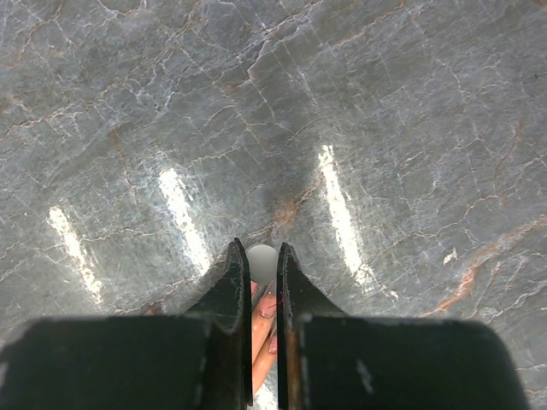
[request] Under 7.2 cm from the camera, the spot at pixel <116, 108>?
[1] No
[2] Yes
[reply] [1]
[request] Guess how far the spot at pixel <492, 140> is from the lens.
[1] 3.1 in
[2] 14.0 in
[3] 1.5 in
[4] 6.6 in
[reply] [4]
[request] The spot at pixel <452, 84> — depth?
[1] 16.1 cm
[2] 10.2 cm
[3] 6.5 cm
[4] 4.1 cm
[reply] [1]
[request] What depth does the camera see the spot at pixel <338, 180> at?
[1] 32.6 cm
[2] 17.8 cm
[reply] [2]
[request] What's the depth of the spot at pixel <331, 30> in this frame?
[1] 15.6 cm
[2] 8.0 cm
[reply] [1]
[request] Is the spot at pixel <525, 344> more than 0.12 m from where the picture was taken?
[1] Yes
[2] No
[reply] [1]
